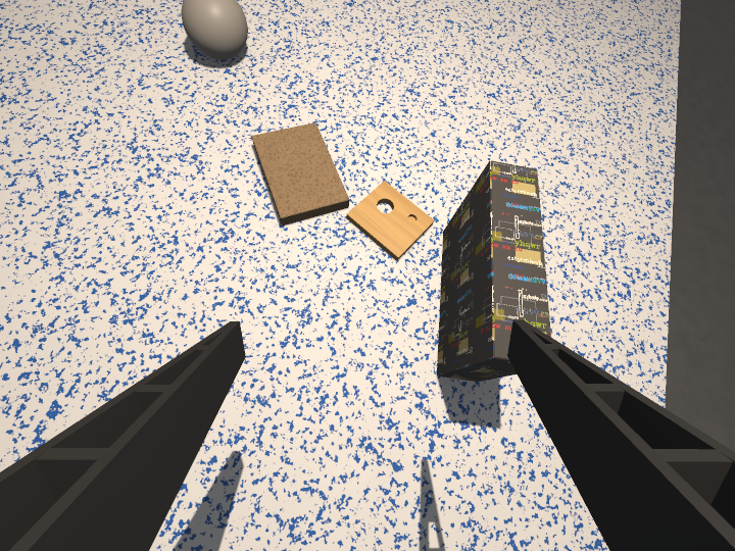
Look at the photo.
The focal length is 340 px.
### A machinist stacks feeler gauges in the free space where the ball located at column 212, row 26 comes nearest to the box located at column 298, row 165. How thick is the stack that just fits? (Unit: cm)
11.1 cm

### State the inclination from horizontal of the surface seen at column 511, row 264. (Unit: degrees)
0 degrees

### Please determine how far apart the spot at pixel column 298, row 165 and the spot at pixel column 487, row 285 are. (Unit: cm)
22.2 cm

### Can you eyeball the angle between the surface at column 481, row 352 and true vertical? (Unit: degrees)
0 degrees

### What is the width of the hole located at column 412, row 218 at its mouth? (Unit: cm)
0.9 cm

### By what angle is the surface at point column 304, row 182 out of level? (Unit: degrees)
0 degrees

